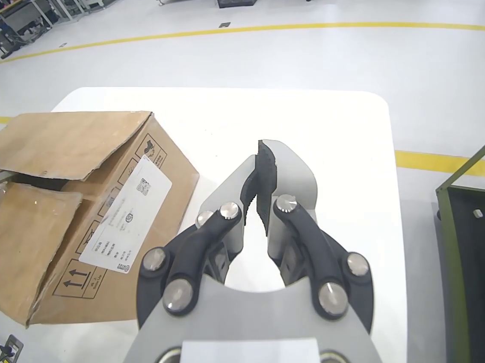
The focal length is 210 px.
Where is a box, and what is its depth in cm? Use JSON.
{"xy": [73, 162], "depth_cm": 22.3}
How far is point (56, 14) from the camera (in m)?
3.530
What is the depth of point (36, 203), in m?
0.198
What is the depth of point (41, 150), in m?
0.252
